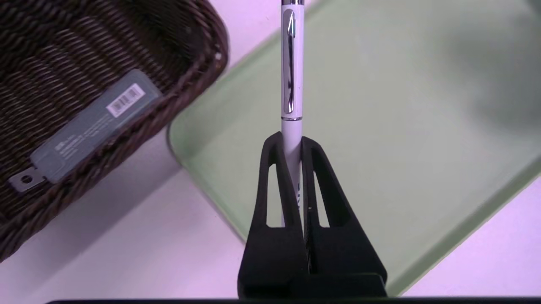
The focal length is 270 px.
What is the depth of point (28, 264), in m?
0.26
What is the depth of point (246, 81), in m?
0.27
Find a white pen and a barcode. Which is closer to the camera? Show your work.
White pen: at (291, 63), depth ≈ 9.6 cm
Barcode: at (126, 100), depth ≈ 24.4 cm
Depths: 9.6 < 24.4
Closer: white pen
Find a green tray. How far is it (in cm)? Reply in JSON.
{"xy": [401, 127], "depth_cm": 27.0}
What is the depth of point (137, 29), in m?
0.27
